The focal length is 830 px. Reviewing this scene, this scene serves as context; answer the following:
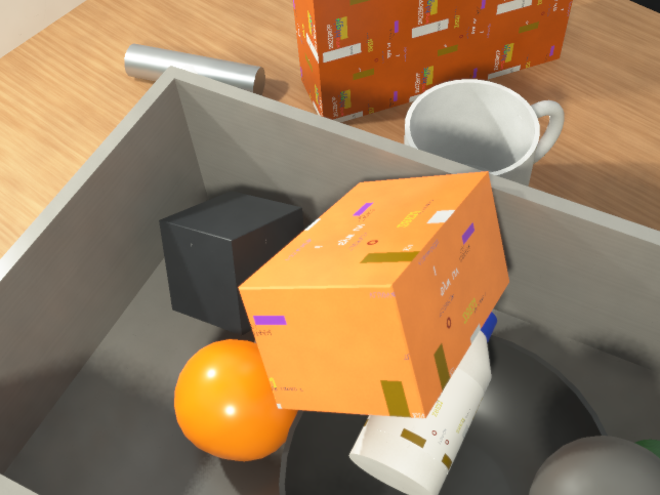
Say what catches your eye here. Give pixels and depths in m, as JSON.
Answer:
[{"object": "box", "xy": [379, 296], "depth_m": 0.340}, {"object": "block", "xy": [223, 253], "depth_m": 0.468}]

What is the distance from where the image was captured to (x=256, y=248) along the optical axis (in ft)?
1.569

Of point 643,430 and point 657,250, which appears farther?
point 643,430

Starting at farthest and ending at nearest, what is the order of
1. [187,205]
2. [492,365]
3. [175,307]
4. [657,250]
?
[187,205] → [175,307] → [492,365] → [657,250]

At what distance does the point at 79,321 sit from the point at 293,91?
265mm

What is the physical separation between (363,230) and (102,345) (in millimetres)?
222

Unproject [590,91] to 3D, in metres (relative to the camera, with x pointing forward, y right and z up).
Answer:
(0.651, 0.206, 0.123)

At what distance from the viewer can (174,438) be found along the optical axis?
1.631ft

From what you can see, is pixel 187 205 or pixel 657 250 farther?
pixel 187 205

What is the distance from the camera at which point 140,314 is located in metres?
0.549

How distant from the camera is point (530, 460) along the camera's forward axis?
0.468 metres

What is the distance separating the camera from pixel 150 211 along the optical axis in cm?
53.6

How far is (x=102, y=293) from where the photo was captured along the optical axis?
52.0 cm

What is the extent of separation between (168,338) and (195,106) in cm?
15.0

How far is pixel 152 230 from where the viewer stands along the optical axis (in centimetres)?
54.7

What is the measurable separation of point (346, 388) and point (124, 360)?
0.690 feet

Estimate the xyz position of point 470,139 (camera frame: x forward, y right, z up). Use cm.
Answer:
(58.6, 10.0, 7.6)

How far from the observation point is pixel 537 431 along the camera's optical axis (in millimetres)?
469
